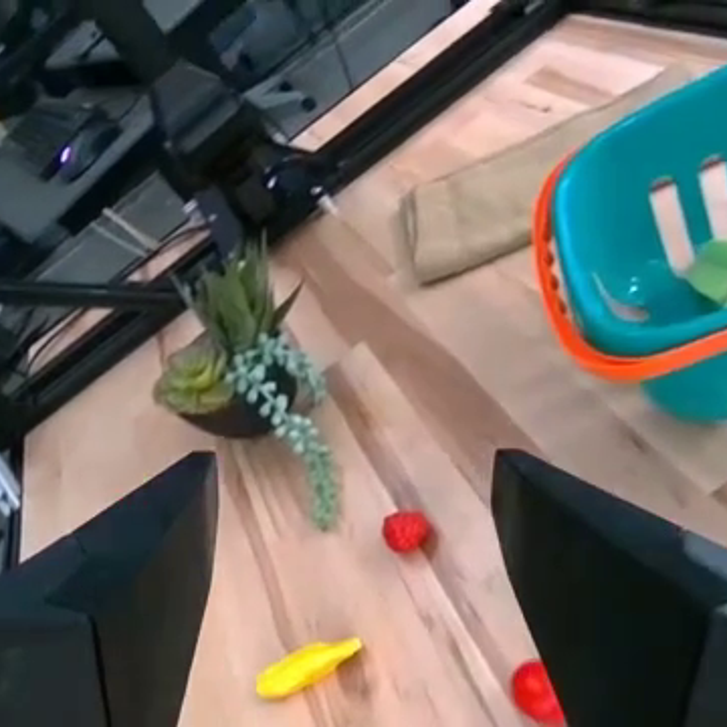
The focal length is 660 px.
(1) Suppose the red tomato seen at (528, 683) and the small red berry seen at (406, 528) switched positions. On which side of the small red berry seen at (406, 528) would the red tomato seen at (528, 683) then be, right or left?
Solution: left
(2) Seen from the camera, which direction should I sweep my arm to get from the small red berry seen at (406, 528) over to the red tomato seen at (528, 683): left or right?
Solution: right
